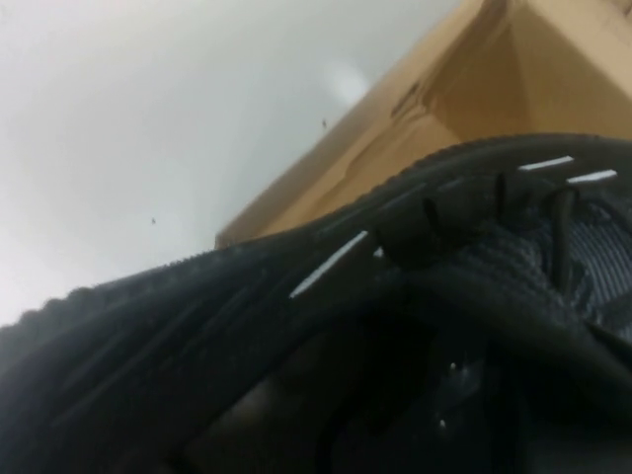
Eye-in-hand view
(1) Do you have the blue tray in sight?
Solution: no
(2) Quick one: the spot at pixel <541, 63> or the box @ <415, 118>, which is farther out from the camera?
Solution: The box @ <415, 118>, I'd say.
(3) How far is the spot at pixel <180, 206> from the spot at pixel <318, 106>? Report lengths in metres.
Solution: Around 0.127m, point to point.
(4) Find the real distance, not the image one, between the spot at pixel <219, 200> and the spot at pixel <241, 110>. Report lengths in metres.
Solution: Around 0.072m, point to point.
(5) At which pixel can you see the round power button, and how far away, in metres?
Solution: I don't see a round power button.
